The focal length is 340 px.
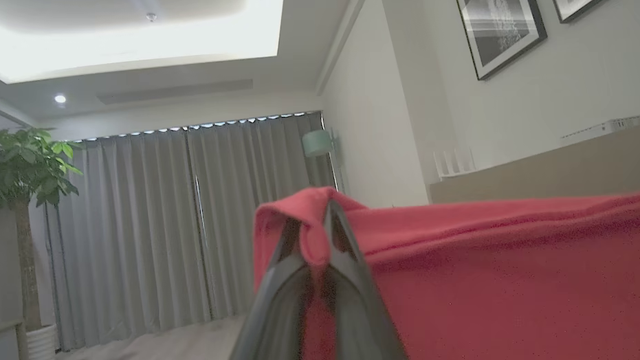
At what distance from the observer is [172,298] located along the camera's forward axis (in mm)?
3299

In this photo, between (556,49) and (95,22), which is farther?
(95,22)

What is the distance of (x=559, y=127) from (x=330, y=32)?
6.706ft

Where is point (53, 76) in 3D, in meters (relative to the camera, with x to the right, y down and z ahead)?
(-2.175, -0.846, 2.655)

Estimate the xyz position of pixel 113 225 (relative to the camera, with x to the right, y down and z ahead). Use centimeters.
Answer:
(-207.6, 45.3, 331.5)

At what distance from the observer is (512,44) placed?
1478 mm

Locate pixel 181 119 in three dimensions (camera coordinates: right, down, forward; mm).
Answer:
(-1483, -643, 3574)

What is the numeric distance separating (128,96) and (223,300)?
2.25 m

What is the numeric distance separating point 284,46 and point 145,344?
2.87 m

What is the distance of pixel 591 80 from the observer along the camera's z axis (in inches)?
47.09

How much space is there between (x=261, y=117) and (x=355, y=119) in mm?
1309

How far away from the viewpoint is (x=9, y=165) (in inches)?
93.70

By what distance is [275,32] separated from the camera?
273.4cm

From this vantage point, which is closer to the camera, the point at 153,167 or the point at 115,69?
the point at 115,69

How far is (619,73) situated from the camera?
110.4 cm

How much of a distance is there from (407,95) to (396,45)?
1.050 feet

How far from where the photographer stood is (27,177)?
248.3 cm

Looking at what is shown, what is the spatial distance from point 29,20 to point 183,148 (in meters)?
1.65

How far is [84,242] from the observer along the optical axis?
323.8 centimetres

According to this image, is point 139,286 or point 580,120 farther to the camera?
point 139,286

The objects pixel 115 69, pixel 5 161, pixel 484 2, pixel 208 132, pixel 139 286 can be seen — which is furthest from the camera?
pixel 208 132

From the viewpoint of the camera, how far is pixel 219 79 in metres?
3.33

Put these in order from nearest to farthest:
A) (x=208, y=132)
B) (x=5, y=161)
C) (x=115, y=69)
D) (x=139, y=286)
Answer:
(x=5, y=161)
(x=115, y=69)
(x=139, y=286)
(x=208, y=132)
